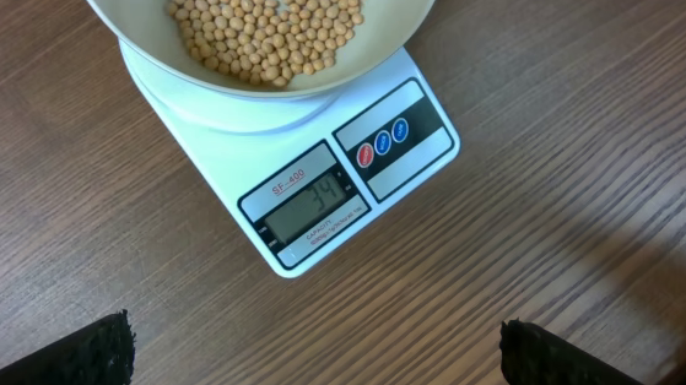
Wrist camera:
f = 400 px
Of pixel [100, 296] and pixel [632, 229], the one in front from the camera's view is pixel [100, 296].
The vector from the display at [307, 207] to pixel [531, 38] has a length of 0.21 metres.
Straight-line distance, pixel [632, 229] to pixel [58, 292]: 0.41 metres.
